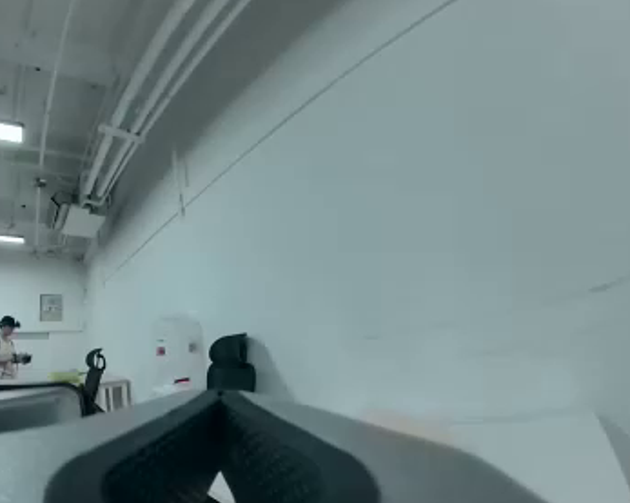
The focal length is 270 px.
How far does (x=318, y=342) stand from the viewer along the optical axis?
111.4 centimetres

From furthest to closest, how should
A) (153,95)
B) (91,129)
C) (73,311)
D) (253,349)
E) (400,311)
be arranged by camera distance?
1. (73,311)
2. (91,129)
3. (153,95)
4. (253,349)
5. (400,311)

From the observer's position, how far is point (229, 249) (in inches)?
60.02

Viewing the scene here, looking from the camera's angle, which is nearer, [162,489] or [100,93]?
[162,489]

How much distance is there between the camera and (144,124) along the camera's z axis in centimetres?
169.1

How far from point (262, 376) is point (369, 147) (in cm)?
112.7

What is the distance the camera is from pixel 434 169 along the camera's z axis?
0.929 m

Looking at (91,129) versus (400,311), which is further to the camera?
(91,129)

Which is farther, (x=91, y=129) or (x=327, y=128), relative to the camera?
(x=91, y=129)

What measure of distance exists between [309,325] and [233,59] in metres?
1.934

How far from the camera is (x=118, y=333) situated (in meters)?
2.614

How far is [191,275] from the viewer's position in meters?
1.750

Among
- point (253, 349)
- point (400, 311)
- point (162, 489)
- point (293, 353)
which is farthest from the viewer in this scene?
point (253, 349)

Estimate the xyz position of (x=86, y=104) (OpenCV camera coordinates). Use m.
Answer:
(-2.224, -1.580, 1.941)

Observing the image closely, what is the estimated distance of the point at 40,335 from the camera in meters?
3.219

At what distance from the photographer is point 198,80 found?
2043 mm

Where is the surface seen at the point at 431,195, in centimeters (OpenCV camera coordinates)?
(39.1, -18.3, 93.1)

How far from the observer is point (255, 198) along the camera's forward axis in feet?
4.731

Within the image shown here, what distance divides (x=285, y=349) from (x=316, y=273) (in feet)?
1.229

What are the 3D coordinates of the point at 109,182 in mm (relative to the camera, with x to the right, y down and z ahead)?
(-2033, -734, 2203)

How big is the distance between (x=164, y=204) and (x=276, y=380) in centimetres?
180.0

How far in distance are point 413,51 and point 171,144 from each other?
6.929 feet

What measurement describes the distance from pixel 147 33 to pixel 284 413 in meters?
2.739
